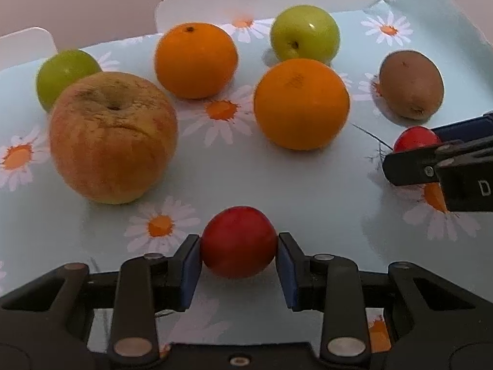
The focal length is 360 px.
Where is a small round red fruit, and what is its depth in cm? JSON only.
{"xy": [239, 249], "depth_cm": 13.9}
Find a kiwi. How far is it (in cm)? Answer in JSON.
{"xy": [411, 91], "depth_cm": 22.0}
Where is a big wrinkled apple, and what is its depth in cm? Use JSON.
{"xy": [113, 136], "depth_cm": 15.7}
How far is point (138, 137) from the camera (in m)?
0.164
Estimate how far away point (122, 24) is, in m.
1.157
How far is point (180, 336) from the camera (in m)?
0.148
